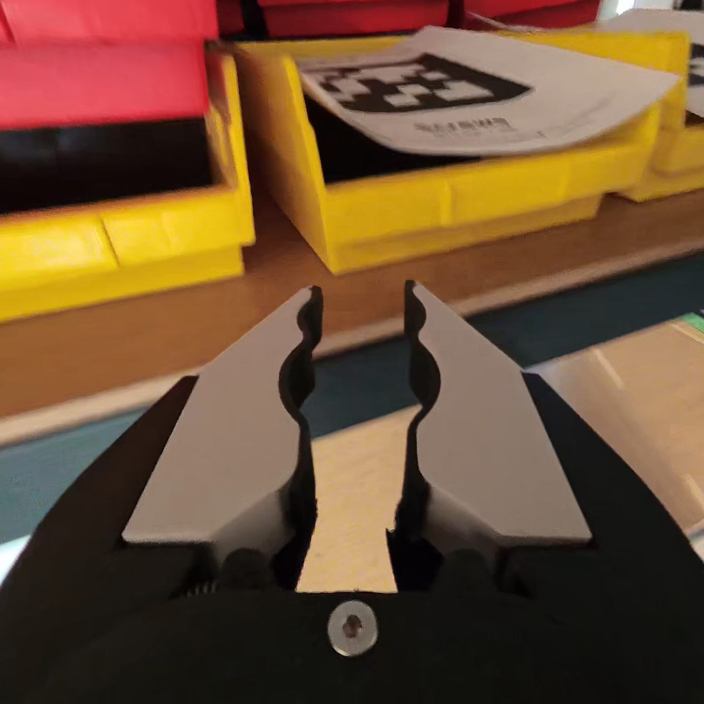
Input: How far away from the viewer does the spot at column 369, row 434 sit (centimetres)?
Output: 81.6 cm
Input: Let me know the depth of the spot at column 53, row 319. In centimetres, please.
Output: 21.0 cm
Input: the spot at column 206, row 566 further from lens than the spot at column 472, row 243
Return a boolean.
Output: False
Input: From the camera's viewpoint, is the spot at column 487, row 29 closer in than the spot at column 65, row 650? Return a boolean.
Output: False
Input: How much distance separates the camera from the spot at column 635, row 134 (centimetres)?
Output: 23.8 cm
